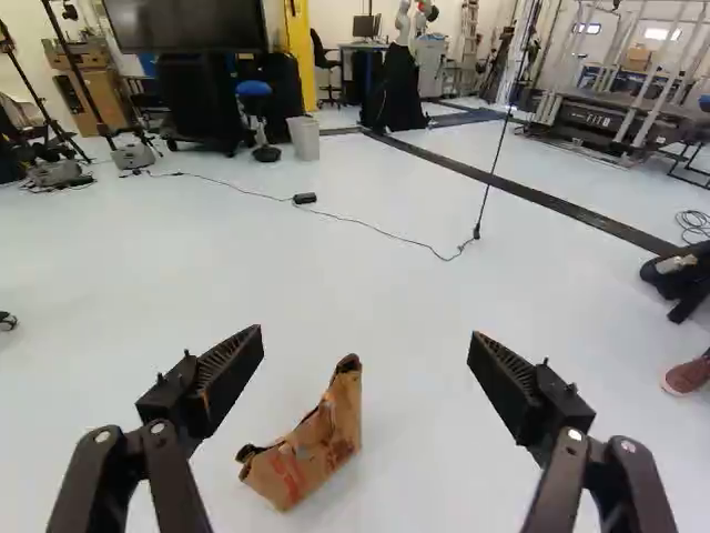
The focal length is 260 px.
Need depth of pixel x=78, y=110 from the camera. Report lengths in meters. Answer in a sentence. That's 3.60m.
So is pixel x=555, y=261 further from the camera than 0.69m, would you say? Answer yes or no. yes
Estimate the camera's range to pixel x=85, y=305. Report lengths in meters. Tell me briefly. 1.34m.
